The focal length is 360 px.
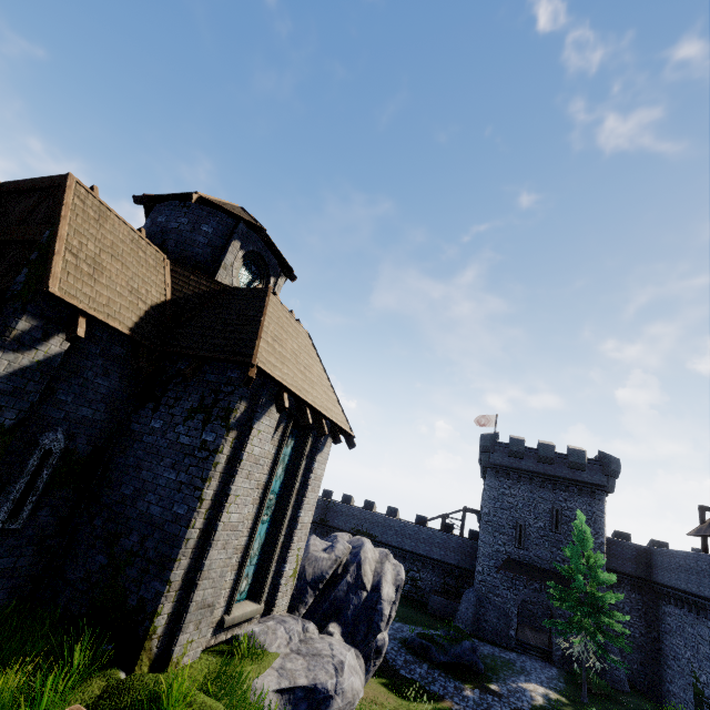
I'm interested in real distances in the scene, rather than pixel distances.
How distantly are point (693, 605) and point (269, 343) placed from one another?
34.1 metres

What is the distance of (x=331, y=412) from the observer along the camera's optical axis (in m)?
11.9

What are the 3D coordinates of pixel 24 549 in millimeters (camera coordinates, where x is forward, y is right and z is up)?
(7066, -6570, -3875)

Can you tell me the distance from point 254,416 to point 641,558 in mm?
38815

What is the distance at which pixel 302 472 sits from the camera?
11180 millimetres

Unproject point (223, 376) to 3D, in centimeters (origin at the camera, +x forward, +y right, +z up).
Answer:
(834, -309, -51)

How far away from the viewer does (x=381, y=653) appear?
12414 mm

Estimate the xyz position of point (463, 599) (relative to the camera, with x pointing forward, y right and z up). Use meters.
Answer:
(31.36, 9.55, -21.61)

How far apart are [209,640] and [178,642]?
145 centimetres

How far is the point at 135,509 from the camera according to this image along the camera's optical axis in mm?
7539

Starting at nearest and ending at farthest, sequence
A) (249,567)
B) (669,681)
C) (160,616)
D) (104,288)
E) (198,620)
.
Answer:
(160,616), (198,620), (104,288), (249,567), (669,681)

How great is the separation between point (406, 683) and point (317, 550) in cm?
1013

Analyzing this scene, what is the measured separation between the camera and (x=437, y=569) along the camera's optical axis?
1414 inches

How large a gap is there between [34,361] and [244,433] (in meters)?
4.16

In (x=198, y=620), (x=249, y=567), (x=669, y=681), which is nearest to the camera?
(x=198, y=620)

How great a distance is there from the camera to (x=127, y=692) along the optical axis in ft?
18.1

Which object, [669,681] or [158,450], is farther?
[669,681]

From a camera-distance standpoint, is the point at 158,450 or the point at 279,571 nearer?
the point at 158,450

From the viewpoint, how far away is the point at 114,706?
5.25m

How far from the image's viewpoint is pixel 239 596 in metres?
9.10

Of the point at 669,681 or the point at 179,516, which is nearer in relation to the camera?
the point at 179,516

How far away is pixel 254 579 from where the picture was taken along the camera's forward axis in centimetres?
967

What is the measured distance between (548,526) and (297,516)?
30.1 meters
